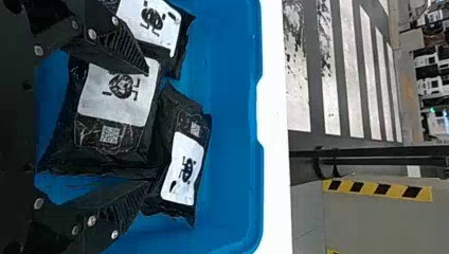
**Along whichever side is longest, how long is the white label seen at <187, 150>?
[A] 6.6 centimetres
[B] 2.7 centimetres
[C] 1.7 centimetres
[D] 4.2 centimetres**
[A] 6.6 centimetres

